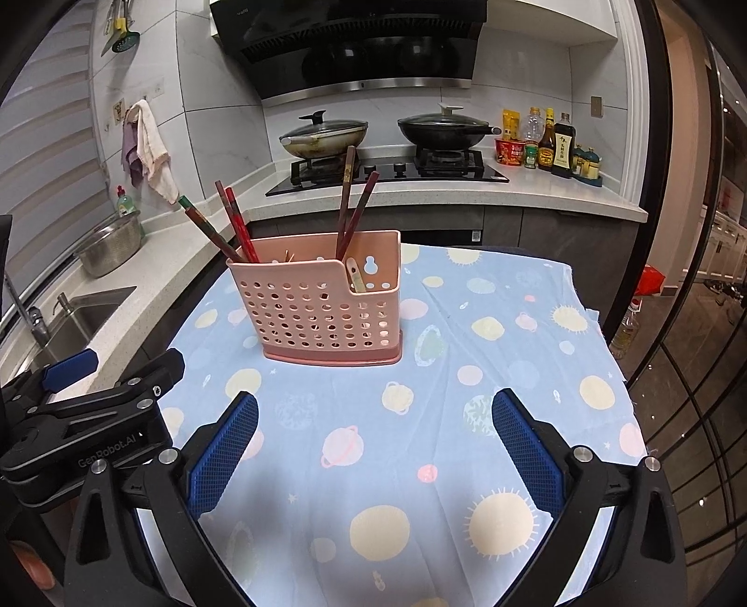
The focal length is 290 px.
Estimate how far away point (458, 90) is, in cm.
93.3
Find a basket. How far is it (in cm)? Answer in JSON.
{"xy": [304, 310], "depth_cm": 30.5}
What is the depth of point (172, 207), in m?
0.739
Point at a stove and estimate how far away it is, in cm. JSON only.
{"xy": [462, 165], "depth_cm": 86.4}
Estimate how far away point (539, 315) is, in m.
0.389
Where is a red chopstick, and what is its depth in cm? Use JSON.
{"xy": [374, 173], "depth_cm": 27.2}
